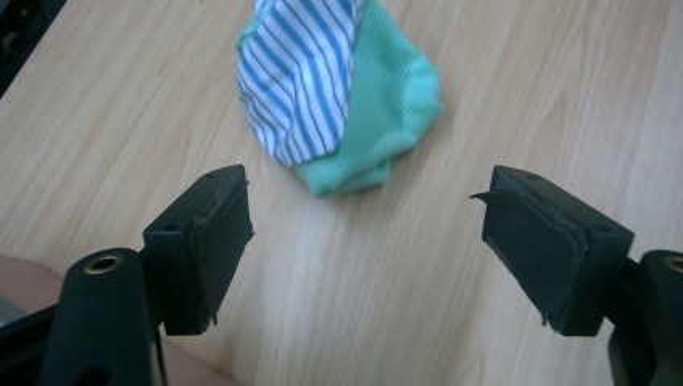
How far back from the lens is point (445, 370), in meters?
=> ~0.170 meters
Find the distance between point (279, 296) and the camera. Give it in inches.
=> ~8.1 inches
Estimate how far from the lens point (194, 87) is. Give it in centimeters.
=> ~28.2 centimeters
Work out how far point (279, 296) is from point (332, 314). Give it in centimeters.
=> ~3.4 centimeters
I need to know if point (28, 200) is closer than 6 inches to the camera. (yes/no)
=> no
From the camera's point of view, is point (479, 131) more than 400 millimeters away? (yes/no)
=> no
